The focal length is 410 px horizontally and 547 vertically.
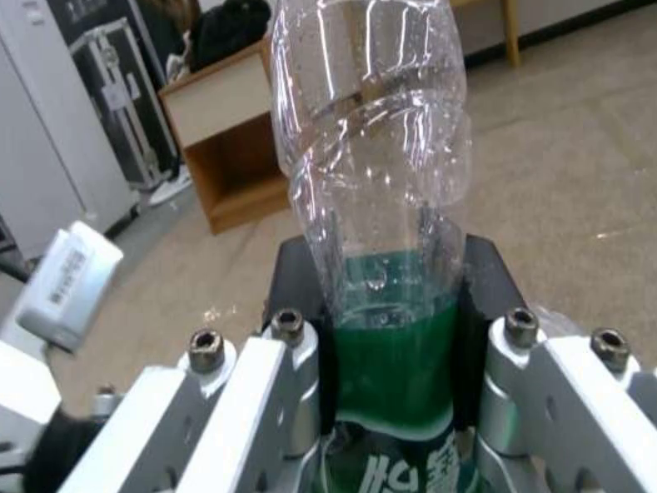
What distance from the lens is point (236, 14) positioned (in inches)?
53.62

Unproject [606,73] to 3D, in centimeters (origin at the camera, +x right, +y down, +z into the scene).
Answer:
(94.9, -44.3, 133.2)

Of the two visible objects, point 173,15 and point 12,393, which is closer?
point 12,393

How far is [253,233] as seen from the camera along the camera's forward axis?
147.1 centimetres

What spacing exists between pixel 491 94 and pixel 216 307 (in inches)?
47.89

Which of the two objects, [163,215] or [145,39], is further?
[145,39]

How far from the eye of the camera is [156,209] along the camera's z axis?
2.222 metres

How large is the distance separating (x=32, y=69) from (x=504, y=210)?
195.3cm

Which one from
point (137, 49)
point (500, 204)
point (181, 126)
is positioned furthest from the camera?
point (137, 49)

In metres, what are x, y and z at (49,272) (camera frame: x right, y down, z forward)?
(-0.126, 0.009, 0.188)

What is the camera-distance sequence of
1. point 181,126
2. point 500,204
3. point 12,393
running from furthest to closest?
1. point 181,126
2. point 500,204
3. point 12,393

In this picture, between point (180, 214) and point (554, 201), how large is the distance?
1646 millimetres

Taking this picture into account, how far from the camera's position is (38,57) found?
71.52 inches

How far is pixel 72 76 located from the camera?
196.8cm

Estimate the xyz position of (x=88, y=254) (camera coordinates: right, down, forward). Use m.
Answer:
(-0.114, 0.003, 0.198)

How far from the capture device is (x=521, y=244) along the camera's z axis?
86.5 centimetres

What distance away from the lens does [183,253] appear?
1.586 metres

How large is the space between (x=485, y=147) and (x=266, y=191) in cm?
77.5

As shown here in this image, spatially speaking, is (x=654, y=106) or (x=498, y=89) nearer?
(x=654, y=106)

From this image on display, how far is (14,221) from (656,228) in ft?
8.308

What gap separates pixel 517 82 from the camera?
1.578 meters

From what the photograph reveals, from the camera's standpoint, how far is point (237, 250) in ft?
4.641
